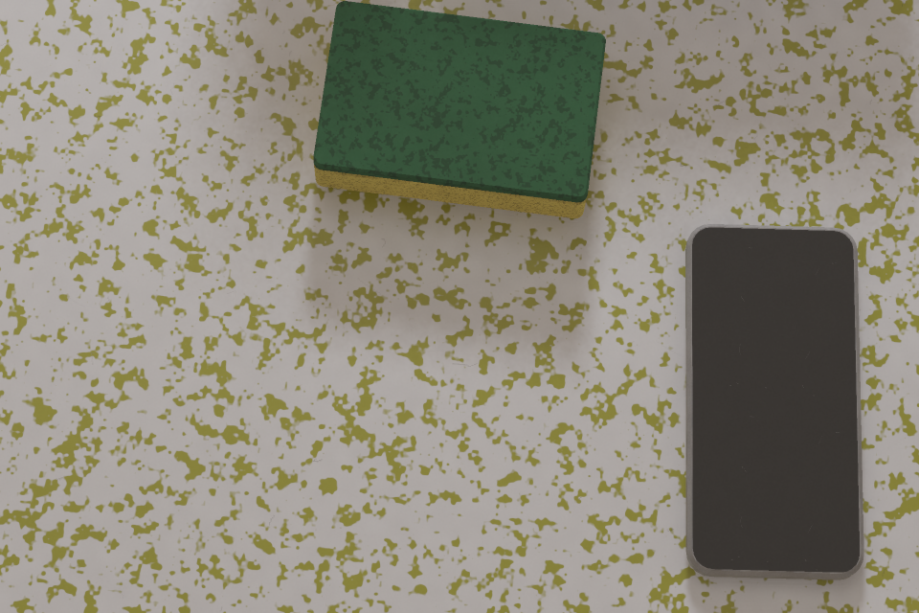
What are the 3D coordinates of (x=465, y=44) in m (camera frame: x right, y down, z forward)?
(0.003, -0.108, 1.007)

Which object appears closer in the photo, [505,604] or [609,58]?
[505,604]

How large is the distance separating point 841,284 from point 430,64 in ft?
0.632

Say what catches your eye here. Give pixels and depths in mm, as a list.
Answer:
- sponge [459,109]: 1000 mm

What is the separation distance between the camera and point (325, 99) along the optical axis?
1000 mm

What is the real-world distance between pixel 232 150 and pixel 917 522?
32.2cm

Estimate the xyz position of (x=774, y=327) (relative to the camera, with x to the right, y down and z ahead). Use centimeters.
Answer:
(12.9, 0.8, 99.8)

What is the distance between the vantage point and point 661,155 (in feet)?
3.367

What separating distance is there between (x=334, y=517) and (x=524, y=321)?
0.371 ft

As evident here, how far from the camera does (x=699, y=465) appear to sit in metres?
0.982

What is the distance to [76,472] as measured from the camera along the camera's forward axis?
98.5 cm

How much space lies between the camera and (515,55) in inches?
39.63

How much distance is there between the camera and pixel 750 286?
3.290 feet

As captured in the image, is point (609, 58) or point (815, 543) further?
point (609, 58)

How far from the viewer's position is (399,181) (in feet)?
3.277

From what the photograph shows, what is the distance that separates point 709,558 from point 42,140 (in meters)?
0.328

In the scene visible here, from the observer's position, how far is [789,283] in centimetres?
100.4
